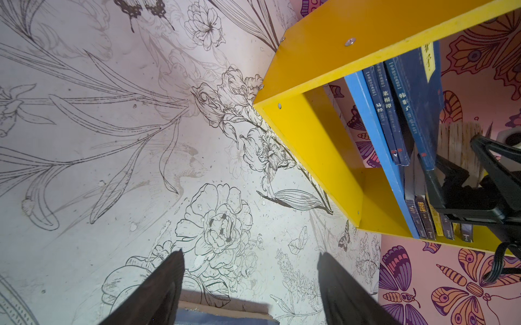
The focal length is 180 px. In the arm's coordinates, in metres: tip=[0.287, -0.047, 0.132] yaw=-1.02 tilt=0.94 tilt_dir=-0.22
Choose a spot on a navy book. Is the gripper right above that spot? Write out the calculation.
Navy book: pixel (369, 75)
Going straight down, the gripper lands at: (160, 228)
Error right in the picture ≈ 0.156 m
Error up in the picture ≈ 0.152 m
Picture right, in the arm's axes = (cos(yaw), sin(yaw)) = (cos(-1.02), sin(-1.02)) = (0.523, -0.852)
Picture up, in the arm's axes = (-sin(yaw), cos(yaw)) = (0.852, 0.523)
Move = error right · picture right + error up · picture up = 0.156 · (0.523, -0.852) + 0.152 · (0.852, 0.523) = (0.211, -0.053) m
New position = tip + move = (0.287, -0.047) + (0.211, -0.053) = (0.498, -0.100) m
Distance to move = √(0.211² + (-0.053)²) = 0.218 m
Lined up (within 0.02 m)? 0.218 ≥ 0.02, so no
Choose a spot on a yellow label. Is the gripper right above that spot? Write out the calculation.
Yellow label: pixel (427, 62)
Going straight down, the gripper lands at: (160, 228)
Error right in the picture ≈ 0.241 m
Error up in the picture ≈ 0.184 m
Picture right, in the arm's axes = (cos(yaw), sin(yaw)) = (cos(-1.02), sin(-1.02)) = (0.523, -0.852)
Picture up, in the arm's axes = (-sin(yaw), cos(yaw)) = (0.852, 0.523)
Move = error right · picture right + error up · picture up = 0.241 · (0.523, -0.852) + 0.184 · (0.852, 0.523) = (0.283, -0.109) m
New position = tip + move = (0.287, -0.047) + (0.283, -0.109) = (0.570, -0.156) m
Distance to move = √(0.283² + (-0.109)²) = 0.303 m
Lined up (within 0.02 m)? 0.303 ≥ 0.02, so no
